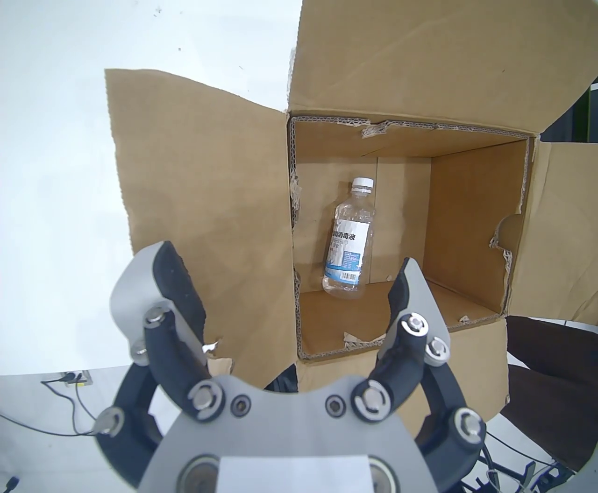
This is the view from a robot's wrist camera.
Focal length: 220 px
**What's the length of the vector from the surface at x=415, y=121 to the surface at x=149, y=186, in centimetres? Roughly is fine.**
In the real scene, the surface at x=415, y=121 and the surface at x=149, y=186 are separated by 23 cm, point to point.

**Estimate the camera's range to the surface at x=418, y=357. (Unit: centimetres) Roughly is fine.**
In this image, the depth of the surface at x=418, y=357 is roughly 7 cm.

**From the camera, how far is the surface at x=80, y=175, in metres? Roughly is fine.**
Measured from the camera, the surface at x=80, y=175 is 0.28 m away.

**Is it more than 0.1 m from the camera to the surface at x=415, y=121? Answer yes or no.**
Yes.

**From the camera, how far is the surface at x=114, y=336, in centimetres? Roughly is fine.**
The range from the camera to the surface at x=114, y=336 is 34 cm.

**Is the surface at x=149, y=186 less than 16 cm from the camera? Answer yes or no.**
Yes.

